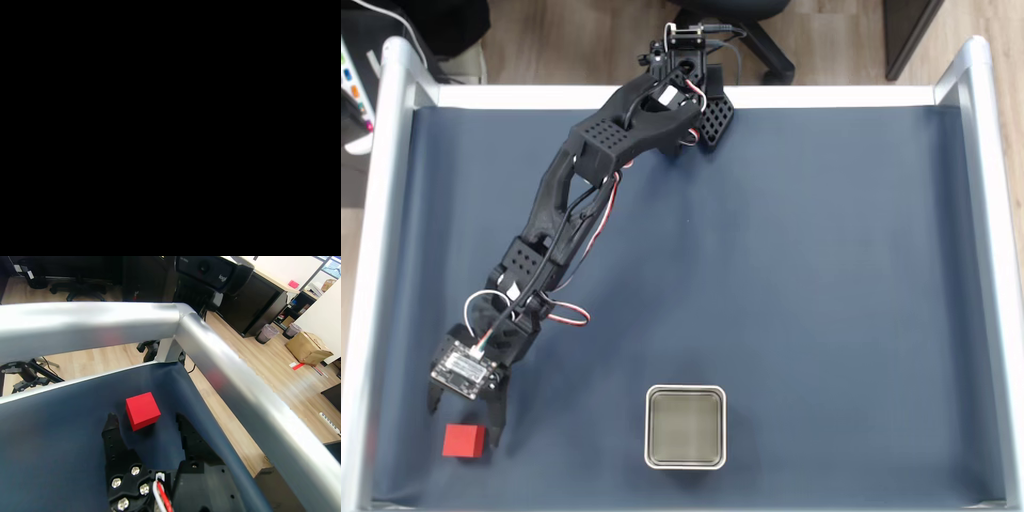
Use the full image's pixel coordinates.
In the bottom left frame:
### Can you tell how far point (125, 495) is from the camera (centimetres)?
6.8 cm

